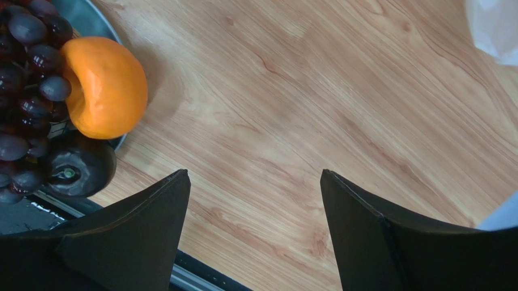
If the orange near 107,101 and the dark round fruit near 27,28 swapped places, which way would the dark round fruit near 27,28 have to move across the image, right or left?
right

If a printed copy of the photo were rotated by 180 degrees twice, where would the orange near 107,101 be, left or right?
left

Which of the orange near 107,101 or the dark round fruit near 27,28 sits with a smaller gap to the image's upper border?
the dark round fruit

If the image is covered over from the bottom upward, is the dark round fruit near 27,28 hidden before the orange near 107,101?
no

